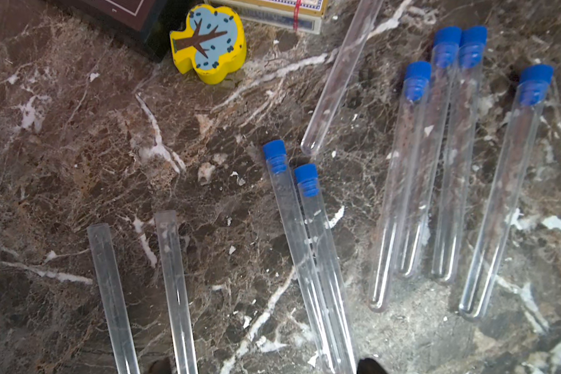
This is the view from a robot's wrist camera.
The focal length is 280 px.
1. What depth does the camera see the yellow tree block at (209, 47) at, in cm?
20.3 cm
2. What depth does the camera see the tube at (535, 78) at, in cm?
17.7 cm
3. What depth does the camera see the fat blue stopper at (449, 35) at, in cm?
18.4 cm
